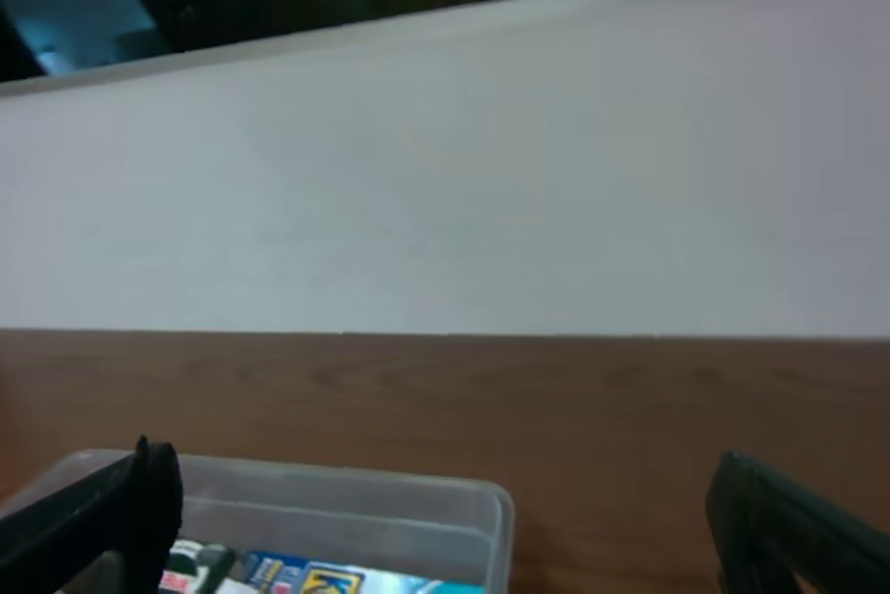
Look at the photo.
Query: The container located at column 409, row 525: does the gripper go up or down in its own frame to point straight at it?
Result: Down.
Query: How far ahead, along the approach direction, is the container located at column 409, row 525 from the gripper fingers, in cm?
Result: Around 16.1 centimeters.
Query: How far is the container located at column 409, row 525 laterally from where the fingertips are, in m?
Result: 0.021 meters left.
